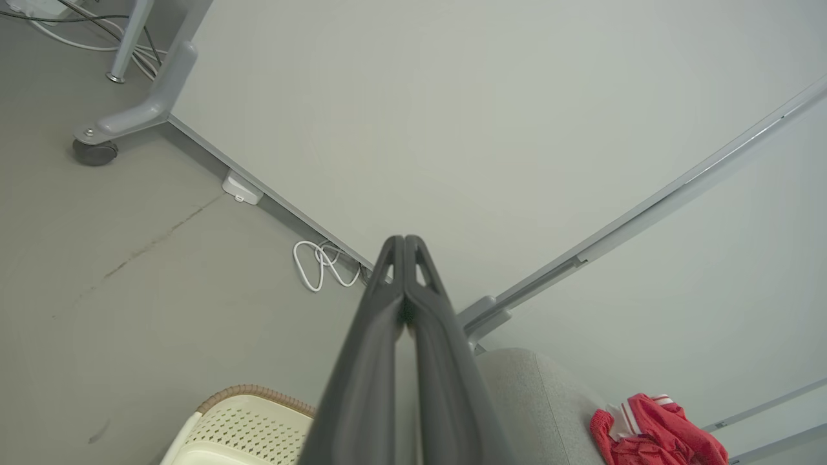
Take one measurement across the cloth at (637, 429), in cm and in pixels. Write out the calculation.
Physical span ≈ 16.2 cm
Endpoints: (590, 429), (700, 429)
Span in pixels = 700 − 590 = 110 px
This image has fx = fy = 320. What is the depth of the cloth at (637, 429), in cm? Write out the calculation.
Distance from the camera = focal length × physical span / span in pixels = 320 × 16.2 / 110 = 47.1 cm
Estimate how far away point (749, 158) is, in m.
0.680
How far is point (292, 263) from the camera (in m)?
0.776
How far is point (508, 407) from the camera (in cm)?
55.5
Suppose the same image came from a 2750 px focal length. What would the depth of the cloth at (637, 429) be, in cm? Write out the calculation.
Distance from the camera = focal length × physical span / span in pixels = 2750 × 16.2 / 110 = 405.0 cm
